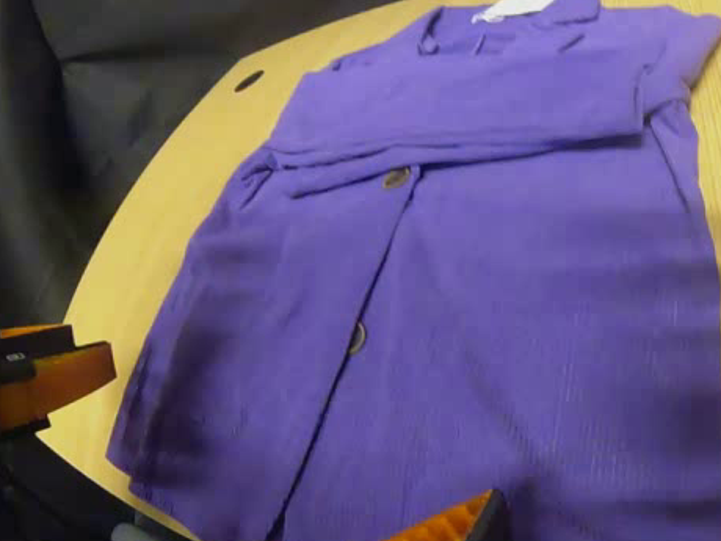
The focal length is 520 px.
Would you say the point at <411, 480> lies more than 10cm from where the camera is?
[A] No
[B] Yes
[B] Yes
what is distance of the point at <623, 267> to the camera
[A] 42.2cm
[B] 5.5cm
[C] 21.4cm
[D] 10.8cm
[C] 21.4cm
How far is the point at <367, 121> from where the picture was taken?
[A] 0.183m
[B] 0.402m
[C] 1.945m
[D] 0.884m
[B] 0.402m
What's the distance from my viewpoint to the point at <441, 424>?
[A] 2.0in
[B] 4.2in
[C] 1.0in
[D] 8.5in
[D] 8.5in
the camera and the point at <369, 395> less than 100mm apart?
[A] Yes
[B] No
[B] No
